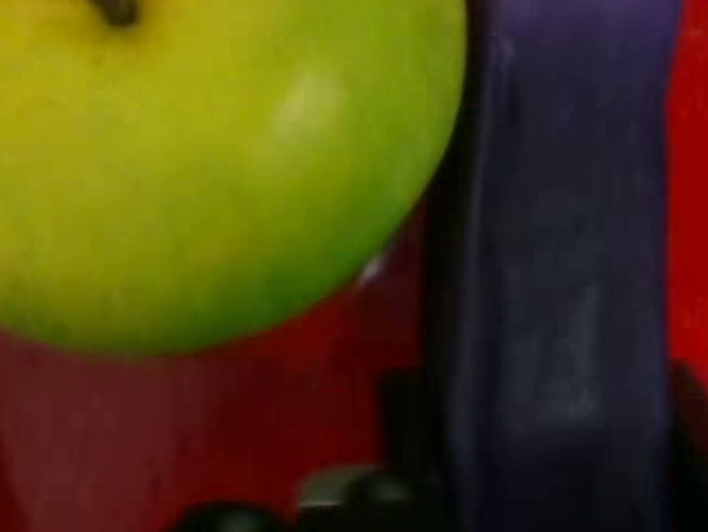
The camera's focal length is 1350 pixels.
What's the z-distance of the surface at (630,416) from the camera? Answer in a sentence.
The z-distance from the camera to the surface at (630,416) is 0.168m.
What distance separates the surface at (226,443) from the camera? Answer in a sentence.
Relative to the camera, the surface at (226,443) sits at a depth of 0.221m.
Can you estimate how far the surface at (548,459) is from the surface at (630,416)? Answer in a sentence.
The surface at (630,416) and the surface at (548,459) are 0.011m apart.
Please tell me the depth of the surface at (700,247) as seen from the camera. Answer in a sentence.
The camera is separated from the surface at (700,247) by 0.225m.
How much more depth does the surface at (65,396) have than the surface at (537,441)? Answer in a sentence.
Measured from the camera, the surface at (65,396) sits behind the surface at (537,441) by 0.054m.
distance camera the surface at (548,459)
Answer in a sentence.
The distance from the camera to the surface at (548,459) is 0.167m.
